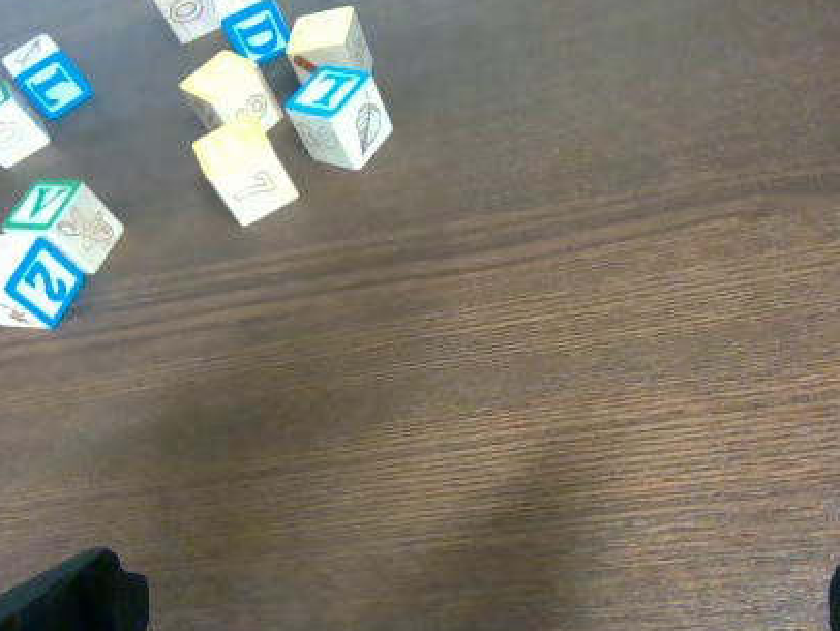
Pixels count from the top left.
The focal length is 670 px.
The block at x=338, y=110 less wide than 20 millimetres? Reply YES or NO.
NO.
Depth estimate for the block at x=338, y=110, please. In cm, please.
28 centimetres.
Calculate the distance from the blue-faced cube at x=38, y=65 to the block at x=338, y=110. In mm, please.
220 millimetres.
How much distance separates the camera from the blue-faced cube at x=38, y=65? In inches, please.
15 inches.
